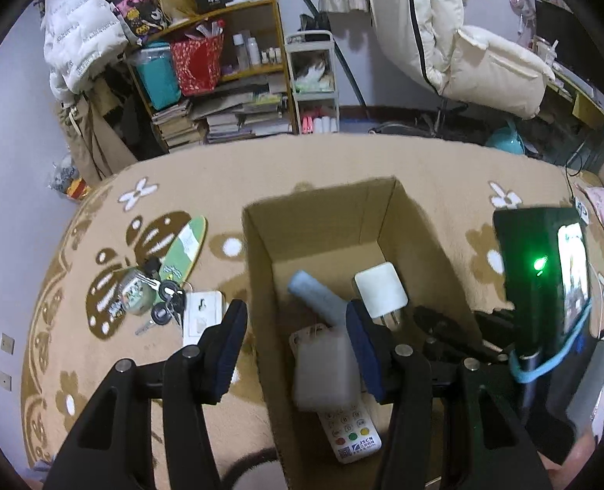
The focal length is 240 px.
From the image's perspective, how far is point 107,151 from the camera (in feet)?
2.745

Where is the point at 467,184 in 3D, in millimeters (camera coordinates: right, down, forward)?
(292, -106, 339)

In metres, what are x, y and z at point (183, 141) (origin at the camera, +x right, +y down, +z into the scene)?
(-0.596, -0.523, 1.020)

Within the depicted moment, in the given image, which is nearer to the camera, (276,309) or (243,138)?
(276,309)

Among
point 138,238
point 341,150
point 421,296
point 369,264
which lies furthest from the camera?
point 341,150

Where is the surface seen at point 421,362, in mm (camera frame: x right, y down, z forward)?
(41, 41, 68)

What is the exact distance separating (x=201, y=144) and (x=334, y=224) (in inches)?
42.53

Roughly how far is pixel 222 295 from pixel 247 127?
1025mm

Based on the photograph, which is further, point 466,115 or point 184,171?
point 466,115

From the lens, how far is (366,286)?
0.237m

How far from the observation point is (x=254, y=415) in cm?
20.0

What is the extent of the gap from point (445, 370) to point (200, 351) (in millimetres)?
90

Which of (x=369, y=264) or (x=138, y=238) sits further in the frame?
(x=138, y=238)

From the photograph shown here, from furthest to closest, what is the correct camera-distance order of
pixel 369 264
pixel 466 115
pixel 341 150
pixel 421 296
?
pixel 466 115 > pixel 341 150 > pixel 369 264 > pixel 421 296

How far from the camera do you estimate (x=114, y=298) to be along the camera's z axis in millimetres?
278

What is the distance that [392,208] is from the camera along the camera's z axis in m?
0.226

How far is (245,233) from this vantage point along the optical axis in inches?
7.30

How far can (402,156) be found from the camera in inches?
15.38

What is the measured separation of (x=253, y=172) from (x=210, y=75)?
2.315ft

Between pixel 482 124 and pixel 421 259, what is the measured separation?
1.648 meters

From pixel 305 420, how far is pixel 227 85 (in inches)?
45.99

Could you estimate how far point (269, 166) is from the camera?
396 millimetres

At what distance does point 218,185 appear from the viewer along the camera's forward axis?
0.381m
